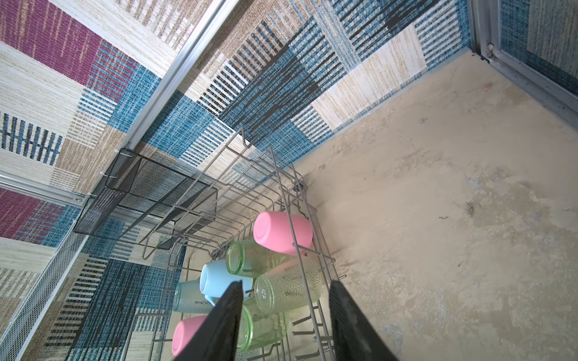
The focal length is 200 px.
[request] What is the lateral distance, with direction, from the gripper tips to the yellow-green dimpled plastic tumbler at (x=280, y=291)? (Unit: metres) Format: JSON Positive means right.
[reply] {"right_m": -0.006}
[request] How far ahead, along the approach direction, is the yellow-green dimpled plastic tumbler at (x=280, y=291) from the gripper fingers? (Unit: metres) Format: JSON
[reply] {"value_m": 0.146}
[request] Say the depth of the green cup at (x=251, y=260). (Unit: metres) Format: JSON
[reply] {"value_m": 0.417}
